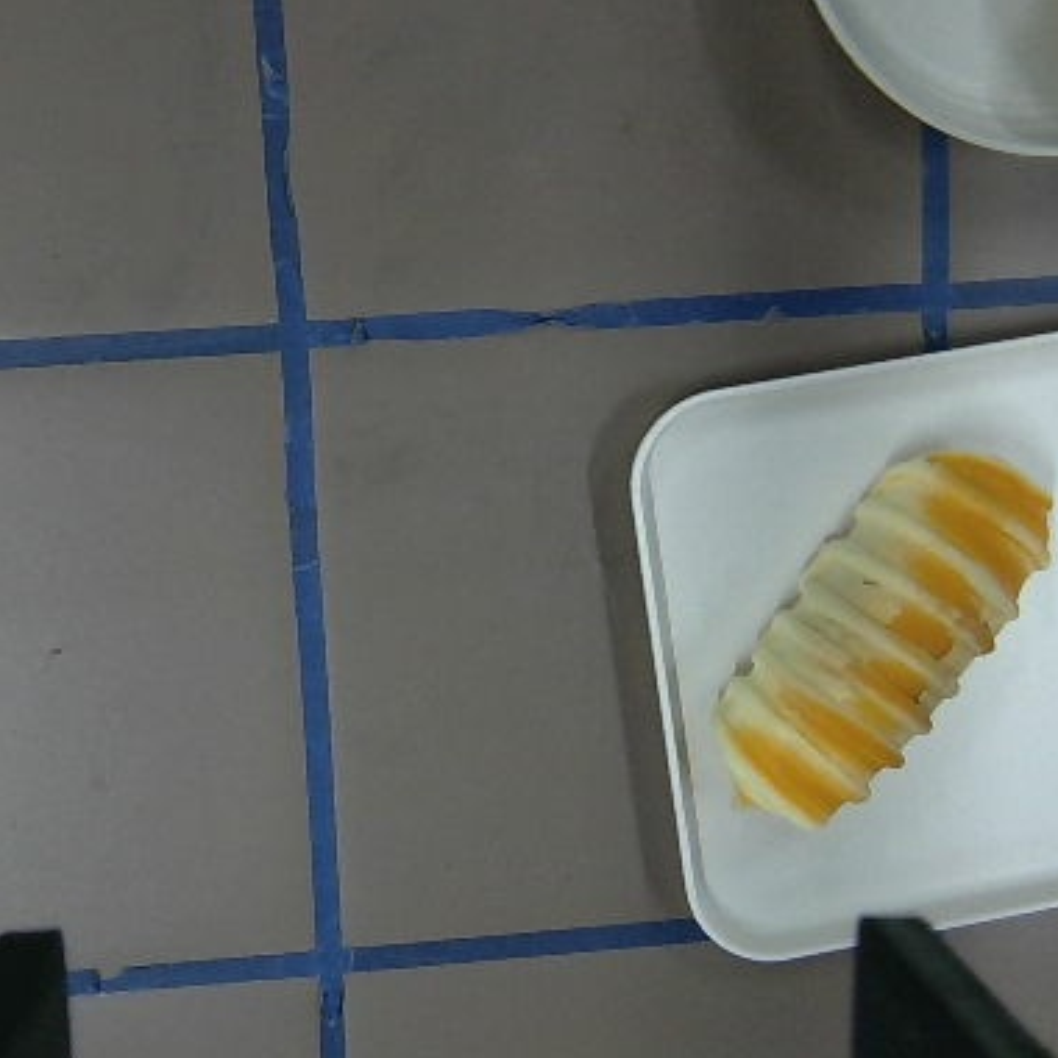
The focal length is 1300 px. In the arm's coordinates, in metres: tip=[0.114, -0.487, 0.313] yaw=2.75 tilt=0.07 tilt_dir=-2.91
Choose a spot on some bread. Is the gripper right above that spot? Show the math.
Bread: at (903, 597)
Where the gripper would land: (341, 584)
Gap right in the image ≈ 0.191 m
Gap up in the image ≈ -0.004 m
Image right, in the arm's axes = (cos(yaw), sin(yaw)) = (cos(2.75), sin(2.75)) = (-0.924, 0.382)
Image up, in the arm's axes = (-sin(yaw), cos(yaw)) = (-0.382, -0.924)
Move = gap right * image right + gap up * image up = 0.191 * (-0.924, 0.382) + (-0.004) * (-0.382, -0.924) = (-0.175, 0.077) m
Goal = tip + move = (0.114, -0.487) + (-0.175, 0.077) = (-0.061, -0.410) m
Distance to move = sqrt((-0.175)^2 + 0.077^2) = 0.191 m
Lined up (within 0.02 m)? 0.191 >= 0.02, so no
